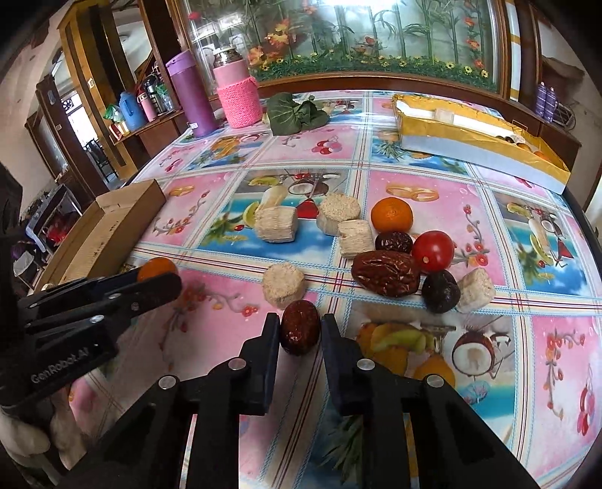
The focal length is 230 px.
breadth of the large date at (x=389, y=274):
2.7 cm
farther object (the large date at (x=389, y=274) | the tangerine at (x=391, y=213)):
the tangerine
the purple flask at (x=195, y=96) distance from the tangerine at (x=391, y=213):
48.7 cm
